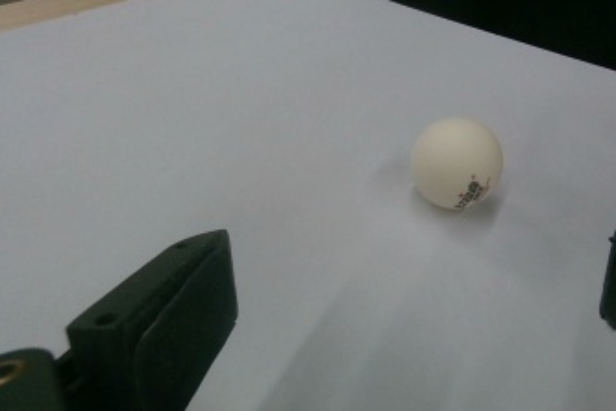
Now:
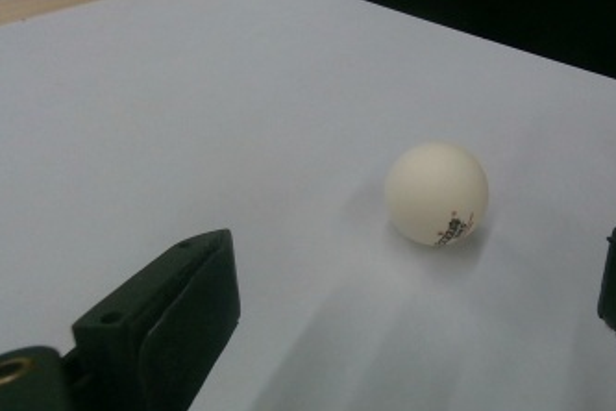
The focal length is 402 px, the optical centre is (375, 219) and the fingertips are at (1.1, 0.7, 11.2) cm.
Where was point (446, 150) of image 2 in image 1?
[467, 123]
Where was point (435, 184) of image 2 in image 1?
[457, 151]
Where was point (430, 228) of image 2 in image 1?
[451, 192]
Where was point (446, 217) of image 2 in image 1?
[466, 180]
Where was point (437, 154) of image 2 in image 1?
[459, 126]
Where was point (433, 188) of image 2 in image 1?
[455, 154]
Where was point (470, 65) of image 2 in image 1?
[483, 59]
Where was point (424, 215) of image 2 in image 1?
[446, 180]
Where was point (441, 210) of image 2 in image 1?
[461, 174]
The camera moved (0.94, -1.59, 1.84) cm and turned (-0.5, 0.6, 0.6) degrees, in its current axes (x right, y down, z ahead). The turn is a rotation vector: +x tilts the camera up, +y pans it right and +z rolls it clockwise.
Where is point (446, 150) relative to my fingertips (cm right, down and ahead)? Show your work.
Same point in image 1: (467, 123)
Lens distortion: small
Without the rotation = (467, 123) rotated by (0.5, -0.6, -0.6) degrees = (462, 119)
Disparity in y = 119 − 150 = -31 px
Pixels from centre = 119 − 219 = -100 px
Depth = (focal length × move down − pixels from centre × move ahead) ÷ disparity = (402 × (-1.59) − (-100) × 1.84) ÷ (-31) = (-639.18 − (-184)) ÷ (-31) = -455.18 ÷ (-31) = 14.7 cm
Right of the camera = (x − centre x) × depth ÷ focal length = (446 − 375) × 14.7 ÷ 402 = 2.6 cm
Down from the camera = (y − centre y) × depth ÷ focal length = (150 − 219) × 14.7 ÷ 402 = -2.5 cm
Offset = (right, down, depth) − fingertips = (2.6, -2.5, 14.7) − (1.1, 0.7, 11.2) = (1.5, -3.2, 3.5) cm
Between the fingers? no
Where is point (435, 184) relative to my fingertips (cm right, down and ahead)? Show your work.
Same point in image 1: (457, 151)
Lens distortion: small
Without the rotation = (457, 151) rotated by (0.5, -0.6, -0.6) degrees = (452, 147)
Disparity in y = 147 − 184 = -37 px
Pixels from centre = 147 − 219 = -72 px
Depth = (focal length × move down − pixels from centre × move ahead) ÷ disparity = (402 × (-1.59) − (-72) × 1.84) ÷ (-37) = (-639.18 − (-132.48)) ÷ (-37) = -506.7 ÷ (-37) = 13.7 cm
Right of the camera = (x − centre x) × depth ÷ focal length = (435 − 375) × 13.7 ÷ 402 = 2.0 cm
Down from the camera = (y − centre y) × depth ÷ focal length = (184 − 219) × 13.7 ÷ 402 = -1.2 cm
Offset = (right, down, depth) − fingertips = (2.0, -1.2, 13.7) − (1.1, 0.7, 11.2) = (0.9, -1.9, 2.5) cm
Between the fingers? no
